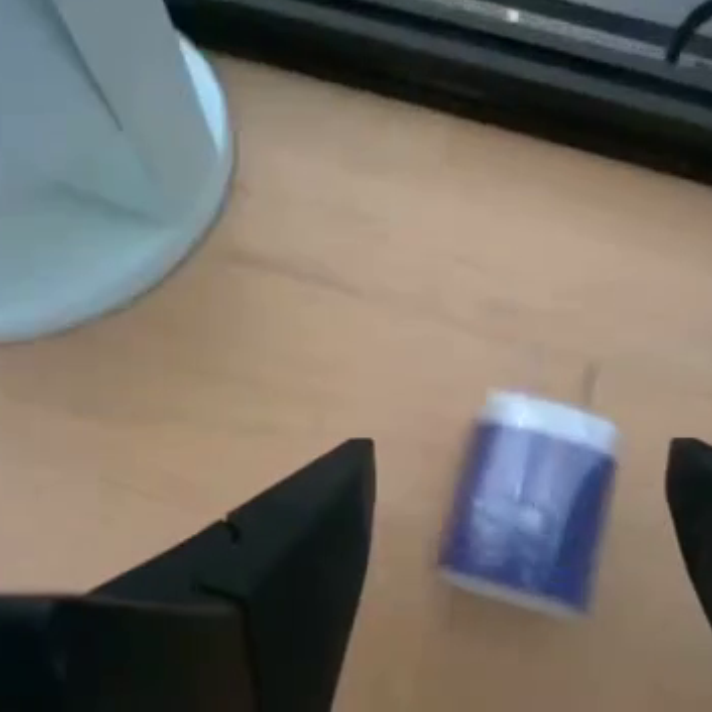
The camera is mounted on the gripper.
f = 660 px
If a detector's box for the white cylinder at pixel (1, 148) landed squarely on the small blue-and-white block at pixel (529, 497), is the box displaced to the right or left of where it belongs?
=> right
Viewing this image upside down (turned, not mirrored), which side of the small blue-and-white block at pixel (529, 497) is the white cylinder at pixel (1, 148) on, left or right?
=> right
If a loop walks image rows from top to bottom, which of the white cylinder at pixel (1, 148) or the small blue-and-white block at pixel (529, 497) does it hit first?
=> the white cylinder
